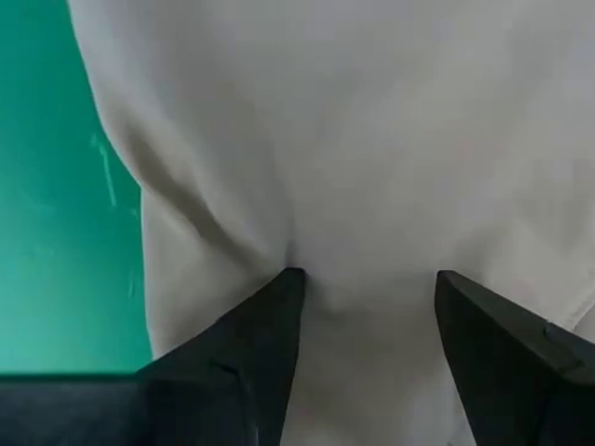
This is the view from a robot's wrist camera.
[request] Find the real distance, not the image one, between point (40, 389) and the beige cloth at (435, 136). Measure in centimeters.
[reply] 9.3 cm
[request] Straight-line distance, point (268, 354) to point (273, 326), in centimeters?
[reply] 0.5 cm
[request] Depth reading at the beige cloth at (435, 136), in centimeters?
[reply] 10.0 cm
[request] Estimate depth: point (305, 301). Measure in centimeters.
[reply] 11.3 cm
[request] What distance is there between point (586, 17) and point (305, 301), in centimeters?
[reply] 10.3 cm
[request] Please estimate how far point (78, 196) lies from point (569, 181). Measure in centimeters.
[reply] 13.1 cm
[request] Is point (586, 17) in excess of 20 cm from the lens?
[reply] No
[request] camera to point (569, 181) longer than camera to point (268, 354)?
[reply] Yes
